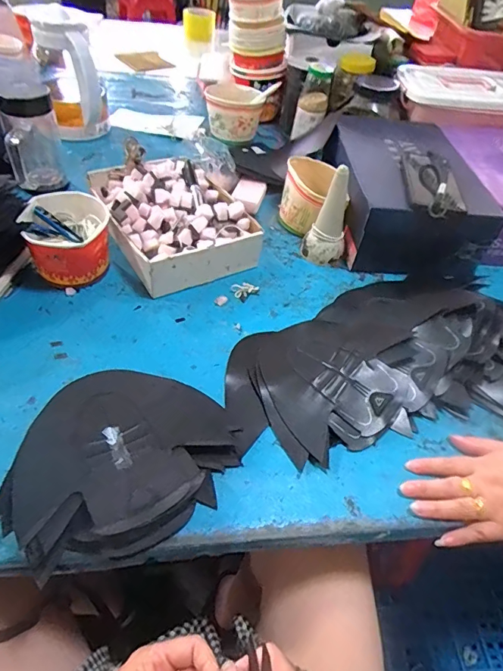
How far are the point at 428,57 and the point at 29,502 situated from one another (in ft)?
4.021

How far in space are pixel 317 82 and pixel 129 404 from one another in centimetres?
76.7

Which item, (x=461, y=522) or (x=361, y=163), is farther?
(x=361, y=163)

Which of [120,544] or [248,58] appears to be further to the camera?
[248,58]

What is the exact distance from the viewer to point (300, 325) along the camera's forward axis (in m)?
0.585

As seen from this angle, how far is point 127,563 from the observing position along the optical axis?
0.404m

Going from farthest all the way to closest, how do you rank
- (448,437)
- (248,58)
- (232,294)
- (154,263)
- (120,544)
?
(248,58)
(232,294)
(154,263)
(448,437)
(120,544)

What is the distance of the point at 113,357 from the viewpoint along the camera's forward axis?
0.536m

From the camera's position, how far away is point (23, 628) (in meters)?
0.465

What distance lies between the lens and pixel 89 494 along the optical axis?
0.391m

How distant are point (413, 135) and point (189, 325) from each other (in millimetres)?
563

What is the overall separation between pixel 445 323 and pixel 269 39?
2.489 ft

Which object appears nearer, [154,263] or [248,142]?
[154,263]

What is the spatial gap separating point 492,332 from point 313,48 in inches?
32.48

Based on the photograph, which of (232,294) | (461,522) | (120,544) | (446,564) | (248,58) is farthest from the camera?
(248,58)

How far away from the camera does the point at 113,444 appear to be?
424mm

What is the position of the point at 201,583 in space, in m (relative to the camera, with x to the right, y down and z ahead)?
(-0.111, 0.556, 0.993)

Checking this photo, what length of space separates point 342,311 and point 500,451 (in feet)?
0.809

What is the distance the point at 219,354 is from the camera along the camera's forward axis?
0.559 metres

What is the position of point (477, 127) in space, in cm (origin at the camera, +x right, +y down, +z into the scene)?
(44.3, -40.8, 86.9)

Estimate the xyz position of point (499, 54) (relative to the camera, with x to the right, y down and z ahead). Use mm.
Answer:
(521, -591, 931)

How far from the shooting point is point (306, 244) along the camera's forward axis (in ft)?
2.323

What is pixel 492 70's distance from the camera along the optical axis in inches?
37.15
